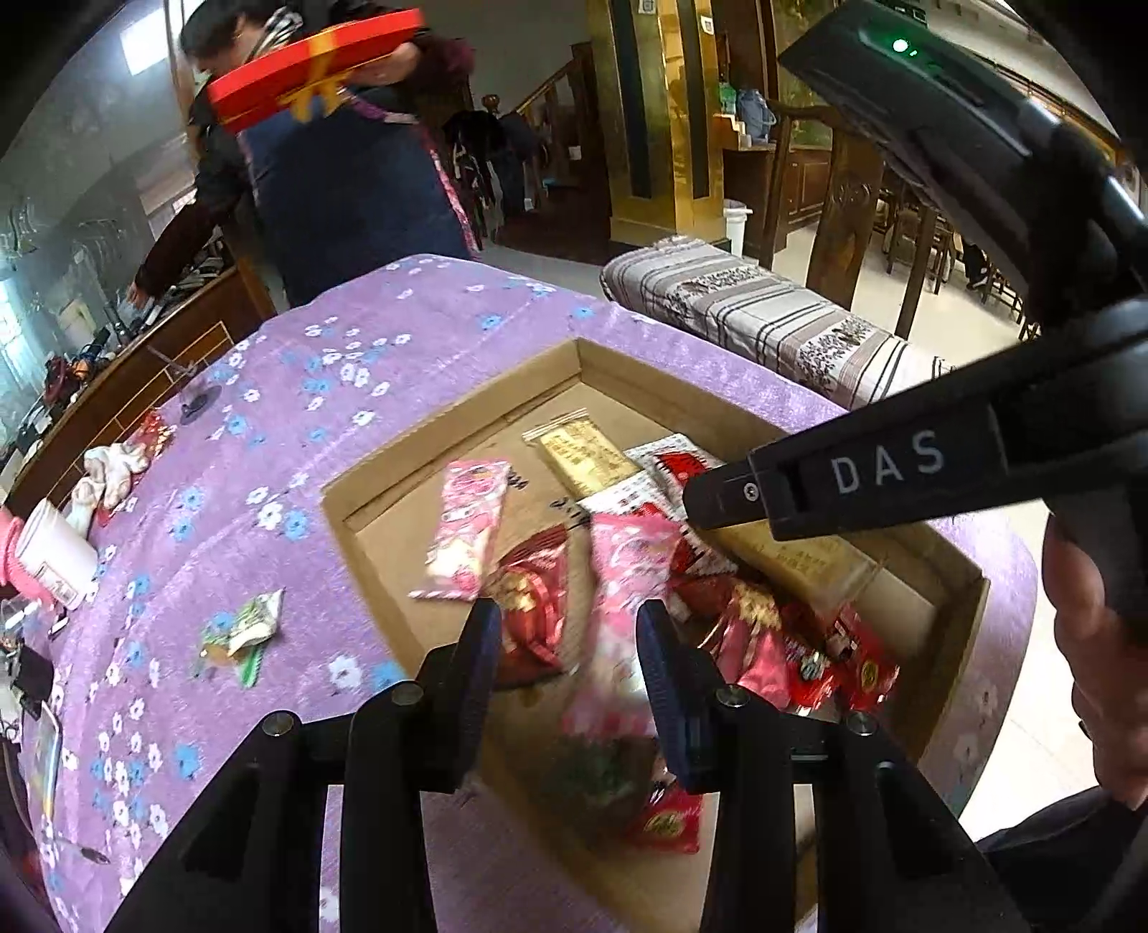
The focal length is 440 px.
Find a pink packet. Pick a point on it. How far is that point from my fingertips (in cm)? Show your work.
Where the fingertips would meet: at (566, 609), depth ≈ 13.1 cm
Pink packet: at (476, 484), depth ≈ 24.5 cm
Ahead = object depth - fingertip depth = 24.5 - 13.1 = 11.4 cm
Right of the fingertips ≈ -5.1 cm
Down from the fingertips ≈ -4.1 cm
Straight-line distance = √(ahead² + right² + down²) = √(11.4² + (-5.1)² + (-4.1)²) = 13.1 cm
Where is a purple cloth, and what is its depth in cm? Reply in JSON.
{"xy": [224, 522], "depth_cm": 28.4}
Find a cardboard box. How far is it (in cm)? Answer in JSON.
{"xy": [926, 601], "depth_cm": 16.9}
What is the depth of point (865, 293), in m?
1.900
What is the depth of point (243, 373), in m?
0.438
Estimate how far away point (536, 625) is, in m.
0.173
